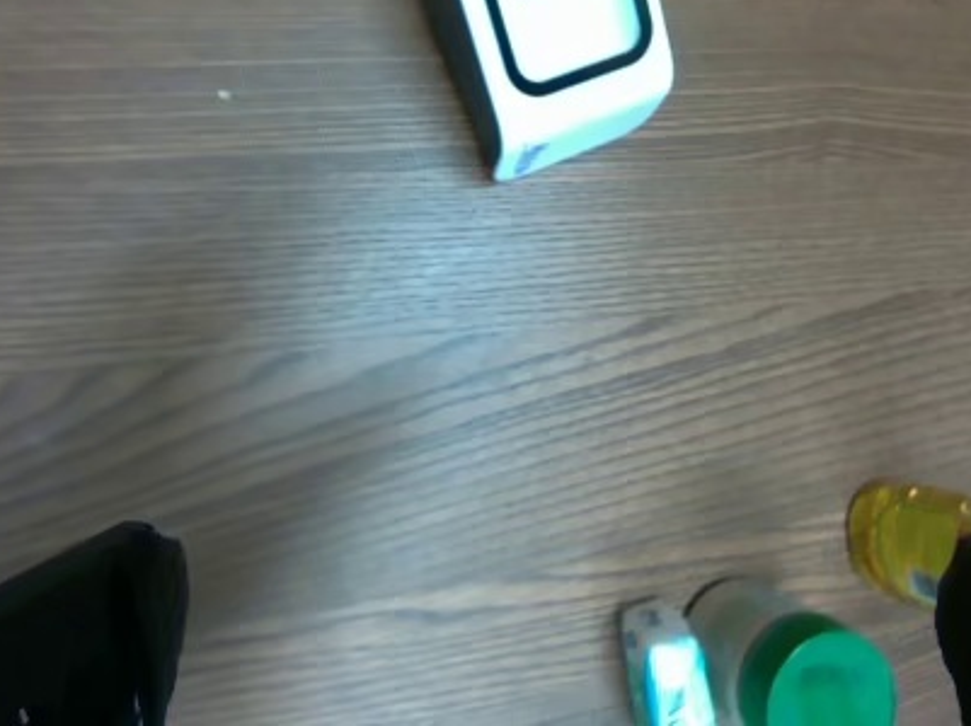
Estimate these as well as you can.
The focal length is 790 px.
How far forward is the bottle at pixel 800,673, measured from the fingertips along where the gripper points? (Unit: meters) Just the number. 0.156
In the image from the wrist camera, what shift lines the gripper up on the bottle at pixel 800,673? (Unit: meters) Just the number. Positive means right and down. (0.106, 0.219)
